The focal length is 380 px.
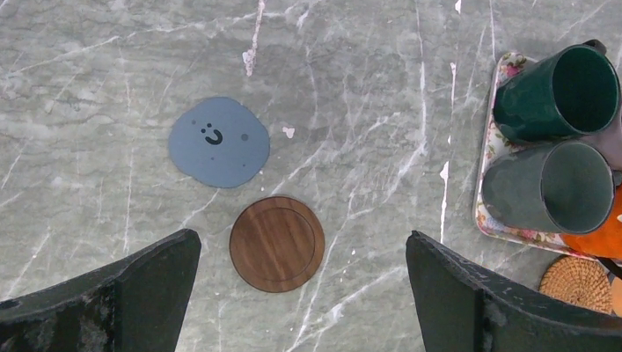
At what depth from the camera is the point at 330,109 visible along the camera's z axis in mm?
389

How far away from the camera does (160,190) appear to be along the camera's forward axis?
34.1 cm

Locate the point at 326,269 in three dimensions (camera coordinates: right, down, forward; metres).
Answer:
(0.016, 0.093, 0.373)

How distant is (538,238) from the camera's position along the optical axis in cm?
44.0

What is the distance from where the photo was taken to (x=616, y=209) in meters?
0.372

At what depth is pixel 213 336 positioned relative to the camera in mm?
340

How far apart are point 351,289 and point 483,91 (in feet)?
0.892

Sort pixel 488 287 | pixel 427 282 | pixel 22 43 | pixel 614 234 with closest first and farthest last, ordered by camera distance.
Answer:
pixel 488 287, pixel 427 282, pixel 22 43, pixel 614 234

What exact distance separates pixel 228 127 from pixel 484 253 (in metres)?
0.310

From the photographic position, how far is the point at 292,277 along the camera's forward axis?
14.07 inches

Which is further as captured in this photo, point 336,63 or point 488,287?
point 336,63

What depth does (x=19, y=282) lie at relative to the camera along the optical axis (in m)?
0.306

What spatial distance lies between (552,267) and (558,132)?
6.82 inches

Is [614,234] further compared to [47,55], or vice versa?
[614,234]

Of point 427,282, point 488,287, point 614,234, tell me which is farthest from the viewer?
point 614,234

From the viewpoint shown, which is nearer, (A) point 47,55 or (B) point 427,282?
(B) point 427,282

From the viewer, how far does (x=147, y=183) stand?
33.9cm

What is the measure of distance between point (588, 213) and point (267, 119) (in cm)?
33.0

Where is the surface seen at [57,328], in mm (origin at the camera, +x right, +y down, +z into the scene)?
(-47, 28, 68)

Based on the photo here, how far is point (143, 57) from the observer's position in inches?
13.70

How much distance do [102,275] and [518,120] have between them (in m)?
0.416

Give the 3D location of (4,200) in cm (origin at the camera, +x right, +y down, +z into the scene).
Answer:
(-25.0, 2.0, 31.0)

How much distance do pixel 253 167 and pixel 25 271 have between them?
206 mm
